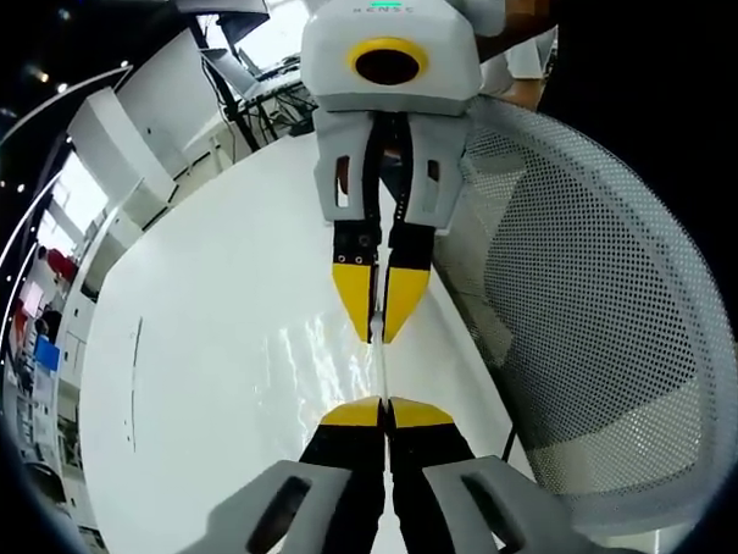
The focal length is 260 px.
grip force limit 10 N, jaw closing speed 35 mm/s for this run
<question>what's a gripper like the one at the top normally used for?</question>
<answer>It's used to grasp, hold and move objects.</answer>
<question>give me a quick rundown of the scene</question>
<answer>Two grippers with yellow-tipped jaws face each other over a glossy surface, with a thin pale strand or strip running between them. A grey perforated mesh container sits on the right. The background looks like an office or lab with desks, cabinets and bright windows.</answer>
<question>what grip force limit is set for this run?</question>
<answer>10 N</answer>
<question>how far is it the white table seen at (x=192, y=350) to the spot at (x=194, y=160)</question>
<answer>4.686 m</answer>
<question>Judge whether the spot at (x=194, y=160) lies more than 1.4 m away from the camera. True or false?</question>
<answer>true</answer>
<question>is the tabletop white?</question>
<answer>Yes, the tabletop is white.</answer>
